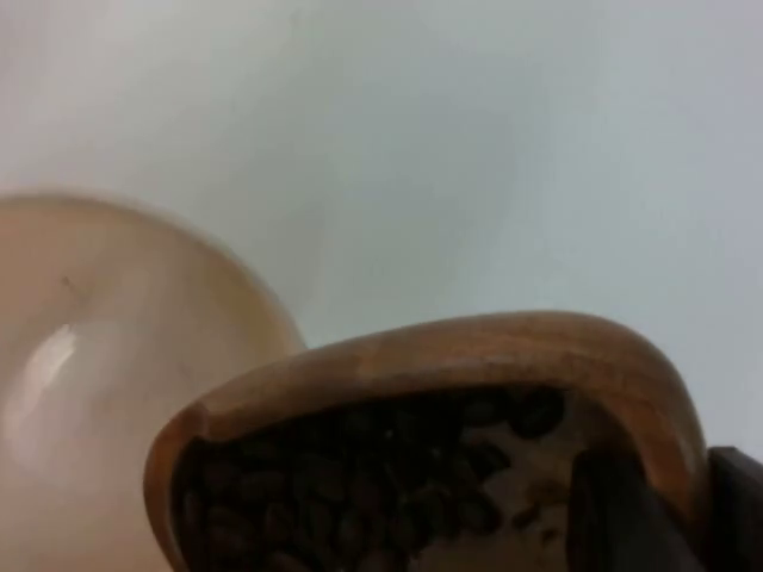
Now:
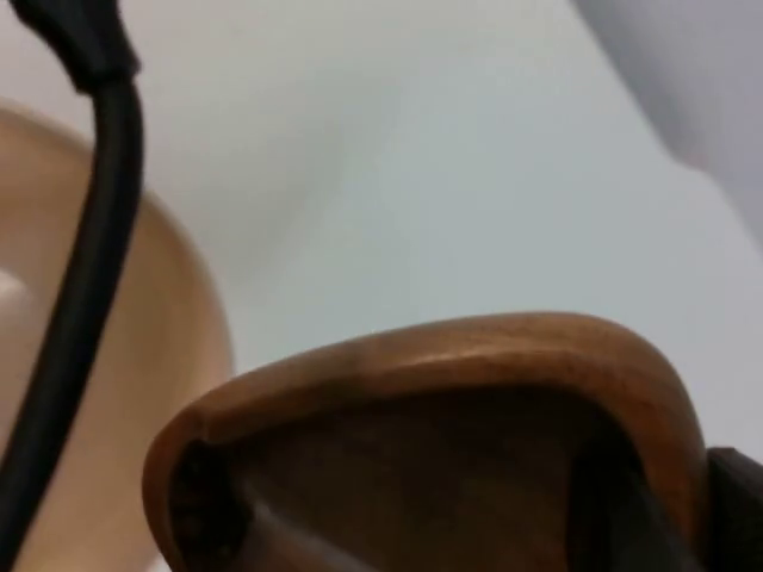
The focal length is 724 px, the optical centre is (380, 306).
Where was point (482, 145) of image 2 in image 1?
[580, 32]
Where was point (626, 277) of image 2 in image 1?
out of view
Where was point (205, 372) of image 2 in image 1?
hidden
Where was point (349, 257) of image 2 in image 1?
[460, 202]
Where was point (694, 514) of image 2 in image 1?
on the gripper
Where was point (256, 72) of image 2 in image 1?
[314, 50]
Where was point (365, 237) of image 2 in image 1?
[471, 176]
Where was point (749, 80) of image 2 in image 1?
out of view
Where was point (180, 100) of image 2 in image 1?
[250, 106]
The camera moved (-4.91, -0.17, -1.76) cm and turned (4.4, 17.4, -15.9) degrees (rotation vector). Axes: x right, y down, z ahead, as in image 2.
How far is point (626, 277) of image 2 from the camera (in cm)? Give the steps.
In image 1: out of view, so can't triangulate
Estimated depth ~ 54.1 cm
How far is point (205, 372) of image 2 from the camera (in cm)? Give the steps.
In image 1: hidden, so can't triangulate
Estimated depth ~ 36.5 cm
